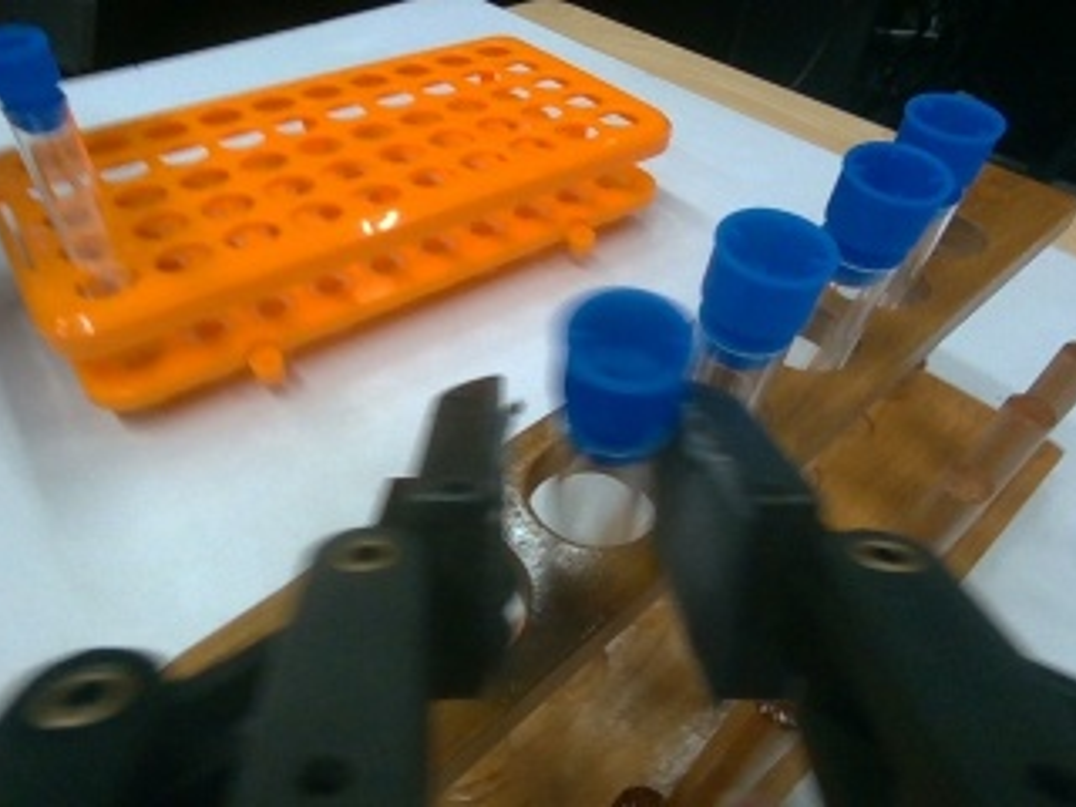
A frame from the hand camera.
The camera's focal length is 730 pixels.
Question: How wide does the blue cap at pixel (627, 327) measure? Report lengths in cm.
Answer: Approximately 1.2 cm.

Question: i need the depth for the blue cap at pixel (627, 327)
Report lengths in cm.
Answer: Approximately 7.3 cm.

Question: Find the distance between the orange rack and the camera. Report lengths in cm.
Answer: Approximately 25.1 cm.

